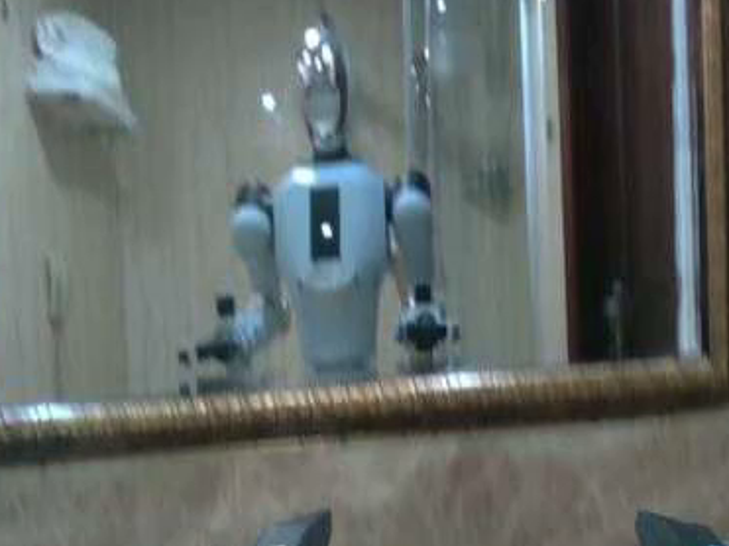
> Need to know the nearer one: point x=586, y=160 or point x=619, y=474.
Point x=619, y=474
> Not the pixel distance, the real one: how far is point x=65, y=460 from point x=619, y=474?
About 651 mm
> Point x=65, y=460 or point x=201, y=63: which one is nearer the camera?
Point x=201, y=63
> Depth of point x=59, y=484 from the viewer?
About 783 mm
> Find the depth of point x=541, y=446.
About 738 mm
